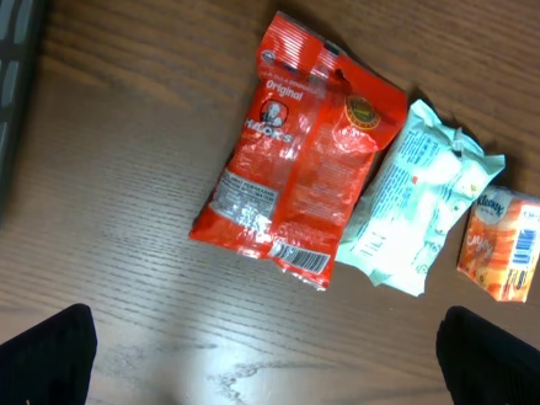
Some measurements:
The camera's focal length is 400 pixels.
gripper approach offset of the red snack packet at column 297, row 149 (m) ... 0.177
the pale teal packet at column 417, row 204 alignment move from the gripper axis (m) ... right 0.111, down 0.065
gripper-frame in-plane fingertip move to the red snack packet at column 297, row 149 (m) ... right 0.023, down 0.022
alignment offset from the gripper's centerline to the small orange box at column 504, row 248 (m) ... right 0.168, down 0.087
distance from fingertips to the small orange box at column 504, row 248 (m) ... 0.247
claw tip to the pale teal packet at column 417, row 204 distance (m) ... 0.220
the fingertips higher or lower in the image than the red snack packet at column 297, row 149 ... lower
